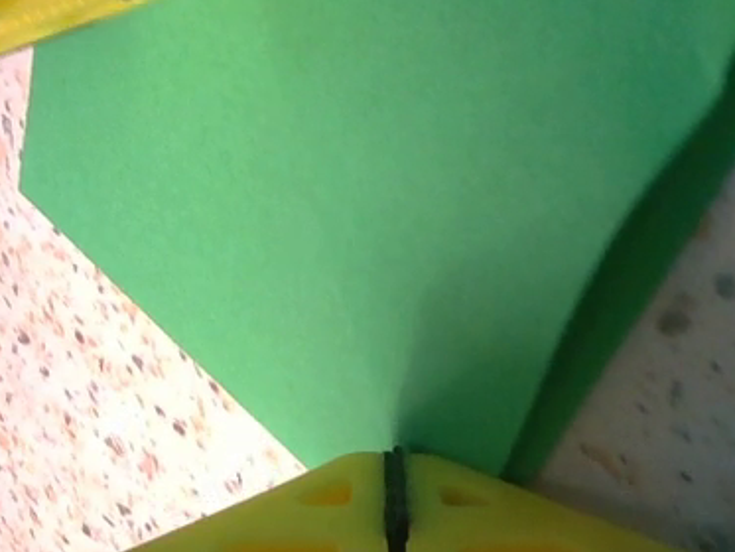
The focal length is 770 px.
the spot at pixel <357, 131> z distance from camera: 3.3 inches
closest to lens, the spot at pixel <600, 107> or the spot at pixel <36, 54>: the spot at pixel <600, 107>
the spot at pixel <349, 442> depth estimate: 4.0 inches
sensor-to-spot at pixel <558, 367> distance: 3.1 inches
